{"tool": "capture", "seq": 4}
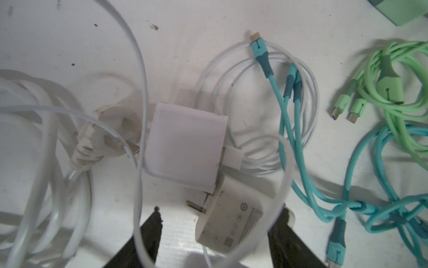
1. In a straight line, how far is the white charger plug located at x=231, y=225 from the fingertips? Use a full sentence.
The white charger plug located at x=231, y=225 lies roughly 19 mm from the fingertips.
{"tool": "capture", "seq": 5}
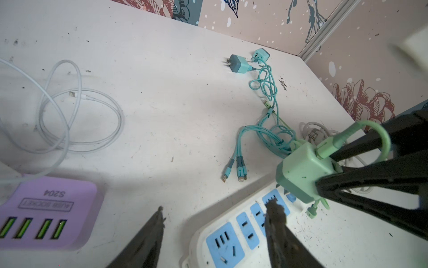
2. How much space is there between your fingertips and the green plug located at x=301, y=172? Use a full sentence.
Right now, the green plug located at x=301, y=172 is 95 mm from the gripper tips.
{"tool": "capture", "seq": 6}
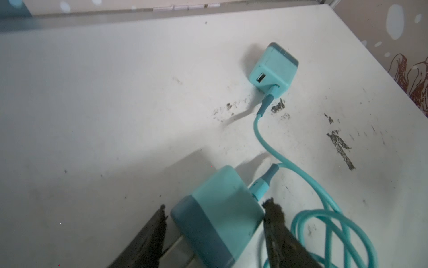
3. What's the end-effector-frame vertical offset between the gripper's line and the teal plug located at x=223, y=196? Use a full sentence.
The gripper's vertical error to the teal plug located at x=223, y=196, expressed in its own frame, is 14 mm up.
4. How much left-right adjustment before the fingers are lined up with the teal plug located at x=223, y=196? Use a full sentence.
The lateral shift required before the jaws line up with the teal plug located at x=223, y=196 is 6 mm to the right.
